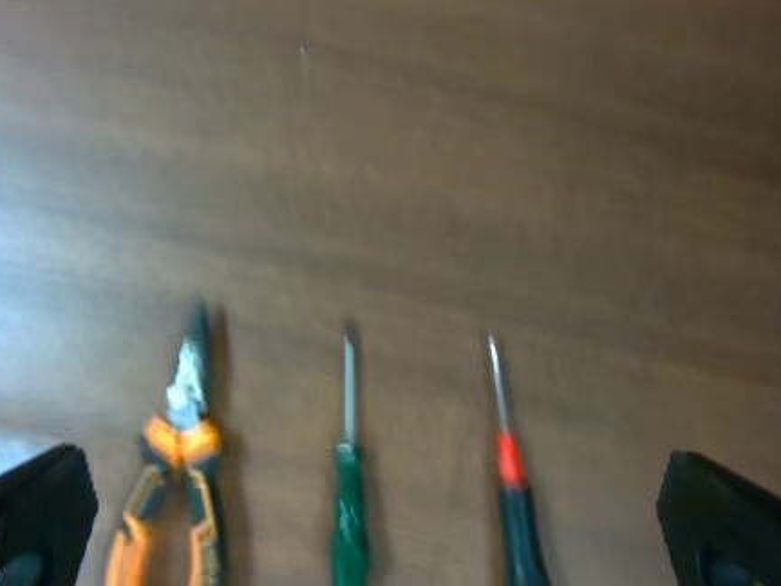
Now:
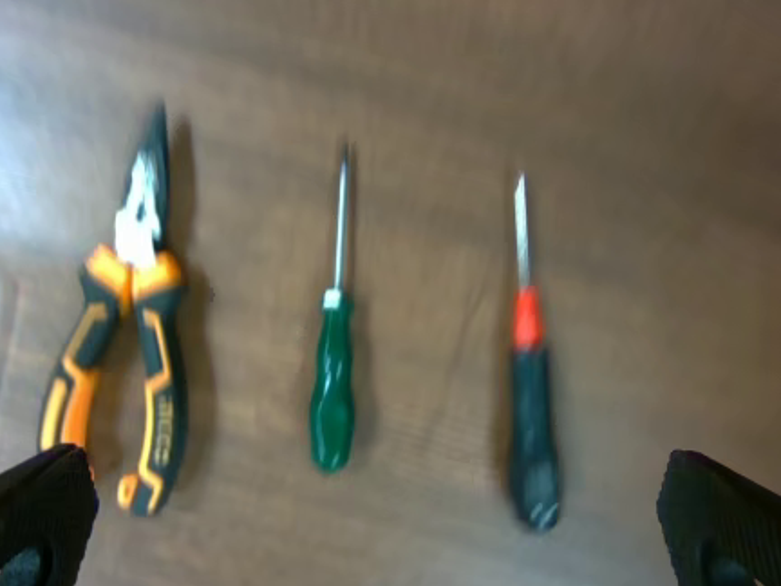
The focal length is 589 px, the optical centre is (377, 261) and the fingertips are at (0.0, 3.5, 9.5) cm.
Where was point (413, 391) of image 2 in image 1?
[419, 528]
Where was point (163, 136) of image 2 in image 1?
[204, 324]
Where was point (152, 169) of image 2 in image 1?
[196, 351]
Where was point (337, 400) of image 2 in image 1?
[354, 543]
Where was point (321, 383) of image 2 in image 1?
[340, 526]
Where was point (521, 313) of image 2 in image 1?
[504, 454]
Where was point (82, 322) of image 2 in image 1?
[139, 481]
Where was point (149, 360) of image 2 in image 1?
[194, 511]
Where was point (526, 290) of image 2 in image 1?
[507, 434]
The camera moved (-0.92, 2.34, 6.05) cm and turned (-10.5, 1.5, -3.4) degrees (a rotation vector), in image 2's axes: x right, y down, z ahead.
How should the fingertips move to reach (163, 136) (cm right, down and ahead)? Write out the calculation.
In image 1: (204, 324)
Lens distortion: small
With the camera's turn undone = (204, 324) rotated by (10.5, -1.5, 3.4) degrees = (187, 205)
Shift in y = 205 − 136 = 69 px
Pixels from centre = 205 − 261 = -56 px
Depth = (focal length × move down − pixels from centre × move ahead) ÷ shift = (589 × 2.34 − (-56) × 6.05) ÷ 69 = (1378.26 − (-338.8)) ÷ 69 = 1717.06 ÷ 69 = 24.9 cm
Right of the camera = (x − centre x) × depth ÷ focal length = (163 − 377) × 24.9 ÷ 589 = -9.0 cm
Down from the camera = (y − centre y) × depth ÷ focal length = (136 − 261) × 24.9 ÷ 589 = -5.3 cm
From the fingertips = (right, down, depth) − fingertips = (-9.0, -5.3, 24.9) − (0.0, 3.5, 9.5) = (-9.0, -8.8, 15.4) cm
Between the fingers? no
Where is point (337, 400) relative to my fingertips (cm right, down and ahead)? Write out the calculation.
In image 1: (354, 543)
Lens distortion: small, but there's too little parallax to triangulate reliably
Estimated depth ≈ 23.5 cm
Right of the camera = (x − centre x) × depth ÷ focal length = (337 − 377) × 23.5 ÷ 589 = -1.6 cm
Down from the camera = (y − centre y) × depth ÷ focal length = (400 − 261) × 23.5 ÷ 589 = 5.5 cm
From the fingertips = (right, down, depth) − fingertips = (-1.6, 5.5, 23.5) − (0.0, 3.5, 9.5) = (-1.6, 2.0, 14.0) cm
Between the fingers? no
